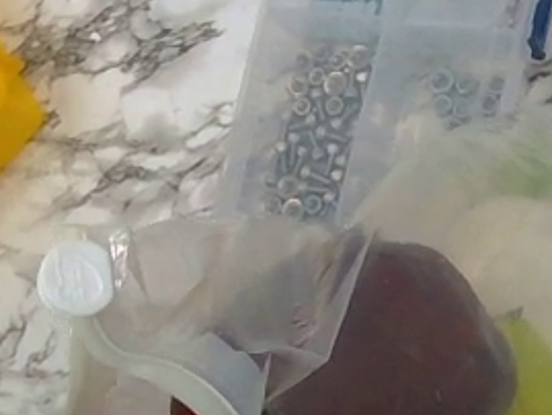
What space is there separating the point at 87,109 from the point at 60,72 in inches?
1.38

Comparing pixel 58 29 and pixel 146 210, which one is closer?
pixel 146 210

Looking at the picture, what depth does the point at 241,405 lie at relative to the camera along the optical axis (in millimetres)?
141

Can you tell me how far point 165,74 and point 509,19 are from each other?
20.9 centimetres

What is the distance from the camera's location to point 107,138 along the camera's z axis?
50.4cm

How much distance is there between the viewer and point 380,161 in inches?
16.38

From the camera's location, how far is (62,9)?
541mm

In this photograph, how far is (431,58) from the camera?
1.354 feet

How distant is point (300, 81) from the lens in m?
0.446

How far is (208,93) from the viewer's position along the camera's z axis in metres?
0.478

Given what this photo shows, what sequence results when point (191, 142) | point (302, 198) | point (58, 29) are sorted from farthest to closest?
1. point (58, 29)
2. point (191, 142)
3. point (302, 198)

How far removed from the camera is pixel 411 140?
16.21 inches

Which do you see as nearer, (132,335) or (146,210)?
(132,335)

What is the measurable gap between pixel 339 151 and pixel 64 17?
0.728ft

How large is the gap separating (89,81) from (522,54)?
0.274 m

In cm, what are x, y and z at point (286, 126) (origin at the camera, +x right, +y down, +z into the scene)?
(0.6, -4.2, 44.5)

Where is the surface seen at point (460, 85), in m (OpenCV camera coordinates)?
(0.091, -0.059, 0.407)

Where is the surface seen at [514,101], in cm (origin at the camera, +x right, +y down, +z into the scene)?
(11.2, -4.9, 38.8)

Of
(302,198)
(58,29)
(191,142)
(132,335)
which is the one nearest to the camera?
(132,335)

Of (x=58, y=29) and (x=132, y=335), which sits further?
(x=58, y=29)

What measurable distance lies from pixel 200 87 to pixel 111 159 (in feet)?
0.234

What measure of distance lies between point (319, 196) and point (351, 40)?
83 millimetres

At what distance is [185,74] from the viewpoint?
488mm
